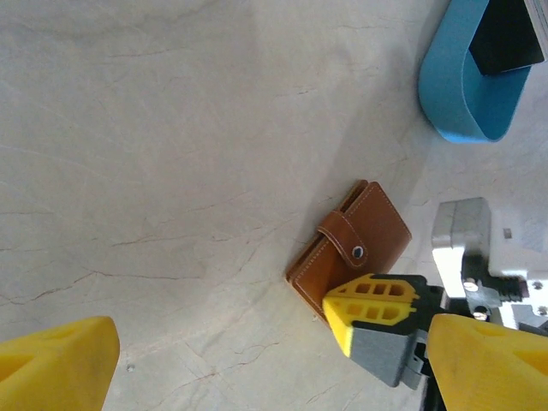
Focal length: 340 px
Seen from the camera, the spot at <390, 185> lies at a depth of 29.7 centimetres.
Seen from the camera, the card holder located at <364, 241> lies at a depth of 25.8 centimetres.
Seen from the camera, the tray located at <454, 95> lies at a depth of 27.0 centimetres.
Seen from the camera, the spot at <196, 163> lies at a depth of 19.9 centimetres.
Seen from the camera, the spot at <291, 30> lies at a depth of 22.5 centimetres.
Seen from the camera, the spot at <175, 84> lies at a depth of 18.8 centimetres.
